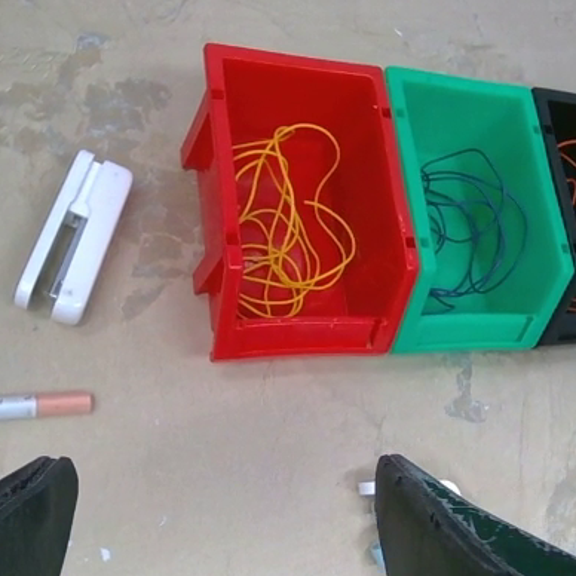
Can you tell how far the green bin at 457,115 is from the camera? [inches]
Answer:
17.9 in
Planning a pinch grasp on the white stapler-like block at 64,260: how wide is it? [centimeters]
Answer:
3.6 cm
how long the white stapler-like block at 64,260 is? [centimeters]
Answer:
9.1 cm
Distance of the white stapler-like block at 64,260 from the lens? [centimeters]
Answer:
37.2 cm
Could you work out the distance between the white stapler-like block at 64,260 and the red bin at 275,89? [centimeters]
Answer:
16.8 cm
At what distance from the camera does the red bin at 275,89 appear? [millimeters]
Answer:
397 mm
